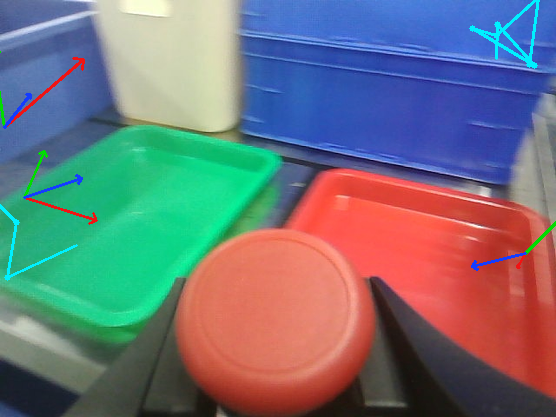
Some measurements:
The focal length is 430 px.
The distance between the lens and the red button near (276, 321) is 8.2 centimeters.
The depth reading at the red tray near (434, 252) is 48.1 centimeters.
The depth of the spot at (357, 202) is 55.6 centimeters.
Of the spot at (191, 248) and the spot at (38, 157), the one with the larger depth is the spot at (38, 157).
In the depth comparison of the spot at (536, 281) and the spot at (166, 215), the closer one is the spot at (536, 281).
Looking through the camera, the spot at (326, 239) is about 49.6 centimeters away.
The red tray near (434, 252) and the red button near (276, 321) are 43.7 centimeters apart.
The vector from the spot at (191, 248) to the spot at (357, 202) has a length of 21.8 centimeters.
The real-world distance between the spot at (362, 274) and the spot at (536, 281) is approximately 16.0 centimeters.
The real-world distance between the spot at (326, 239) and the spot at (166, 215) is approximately 19.9 centimeters.
